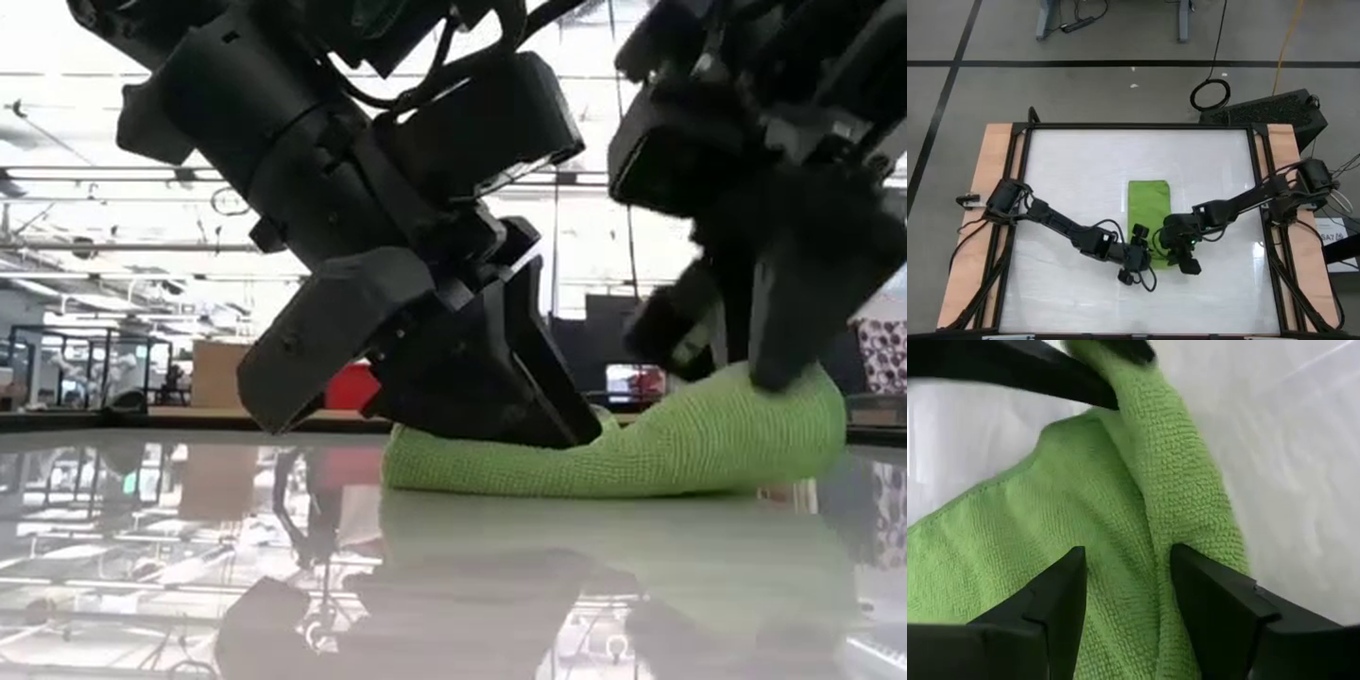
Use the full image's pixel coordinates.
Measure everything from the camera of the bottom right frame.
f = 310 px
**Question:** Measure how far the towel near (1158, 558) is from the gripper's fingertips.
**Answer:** 10 millimeters

